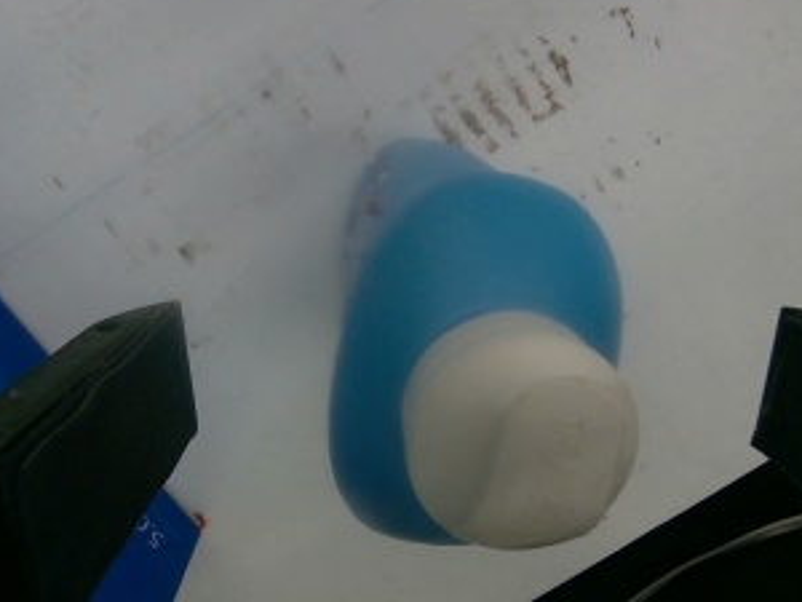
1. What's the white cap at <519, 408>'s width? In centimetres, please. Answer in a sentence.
A gripper closing on the white cap at <519, 408> needs an opening of about 3.1 centimetres.
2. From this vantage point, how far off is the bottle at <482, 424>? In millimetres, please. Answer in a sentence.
Relative to the camera, the bottle at <482, 424> sits at a depth of 71 millimetres.
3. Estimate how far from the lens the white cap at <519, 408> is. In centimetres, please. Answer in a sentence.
From the lens, the white cap at <519, 408> is about 6.8 centimetres away.
